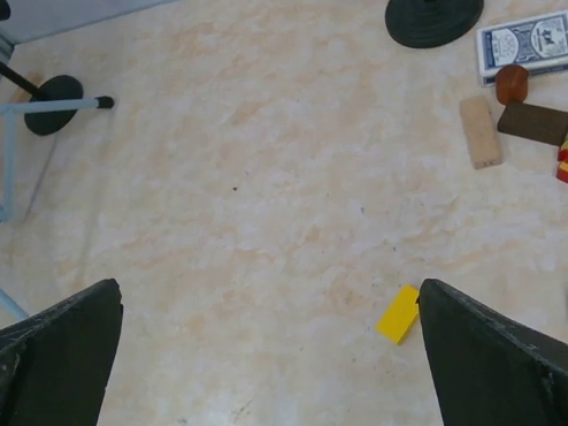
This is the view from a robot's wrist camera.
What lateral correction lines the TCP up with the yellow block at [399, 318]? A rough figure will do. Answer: Right 4 inches
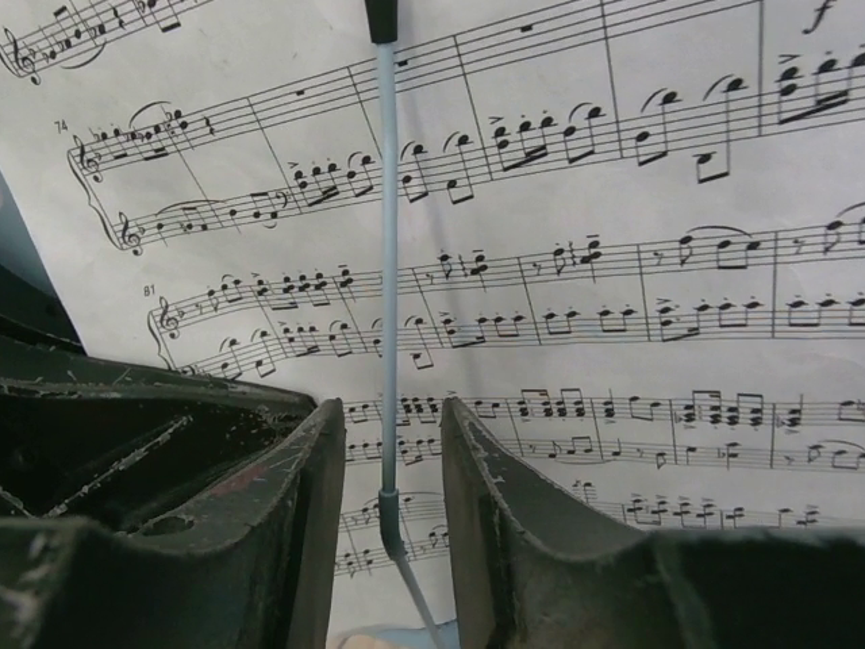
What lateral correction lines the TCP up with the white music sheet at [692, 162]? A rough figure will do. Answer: Right 2 inches
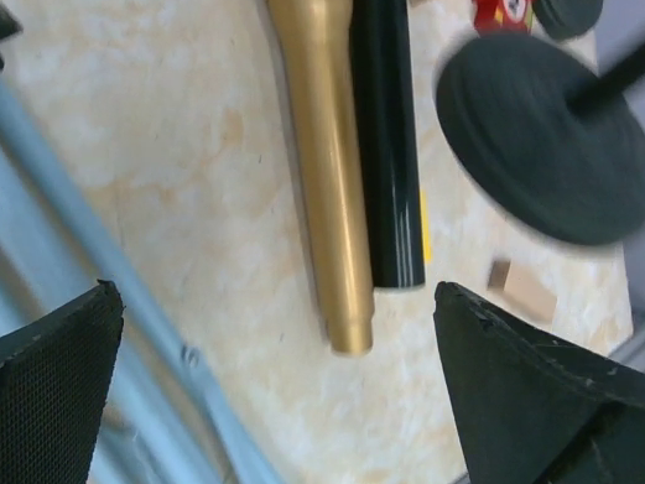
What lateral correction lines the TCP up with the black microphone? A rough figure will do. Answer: Right 2 inches
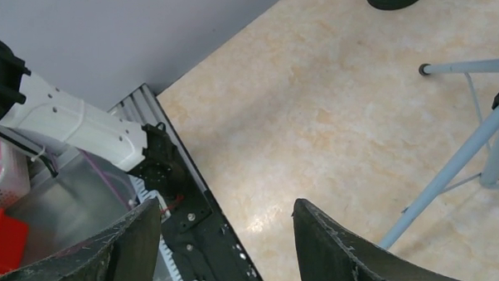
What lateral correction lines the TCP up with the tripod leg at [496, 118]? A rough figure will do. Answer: Right 9 inches
